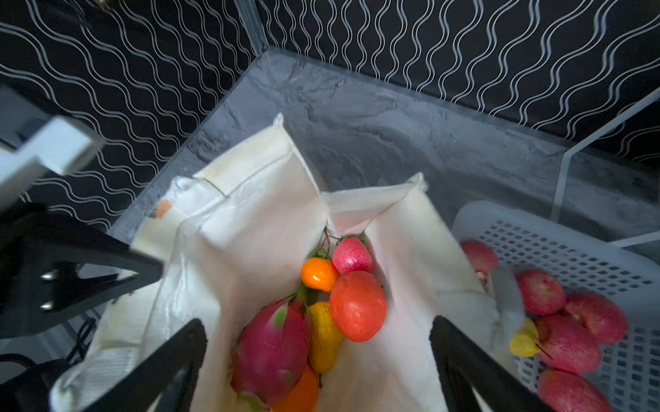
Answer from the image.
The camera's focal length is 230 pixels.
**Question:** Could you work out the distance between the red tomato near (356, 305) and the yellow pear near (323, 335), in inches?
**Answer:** 2.9 inches

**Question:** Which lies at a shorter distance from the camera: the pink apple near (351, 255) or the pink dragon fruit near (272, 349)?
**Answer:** The pink dragon fruit

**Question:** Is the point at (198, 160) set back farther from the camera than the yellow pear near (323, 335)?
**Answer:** Yes

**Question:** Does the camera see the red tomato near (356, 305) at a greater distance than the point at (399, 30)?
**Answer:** No

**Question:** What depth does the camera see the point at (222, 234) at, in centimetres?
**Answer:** 23.6 centimetres

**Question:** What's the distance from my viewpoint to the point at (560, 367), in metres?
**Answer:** 0.280 metres

